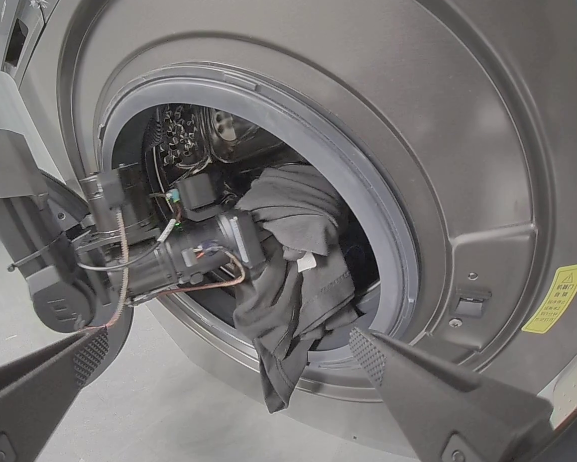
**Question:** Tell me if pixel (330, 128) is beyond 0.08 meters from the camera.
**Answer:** yes

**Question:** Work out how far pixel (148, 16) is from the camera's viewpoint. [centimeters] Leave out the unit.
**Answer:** 10.7

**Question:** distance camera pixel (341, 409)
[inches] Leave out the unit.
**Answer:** 13.6

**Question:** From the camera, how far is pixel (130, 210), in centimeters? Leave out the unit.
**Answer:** 19.5

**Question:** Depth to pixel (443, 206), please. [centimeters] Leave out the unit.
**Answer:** 12.3

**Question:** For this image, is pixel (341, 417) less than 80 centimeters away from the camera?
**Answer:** yes

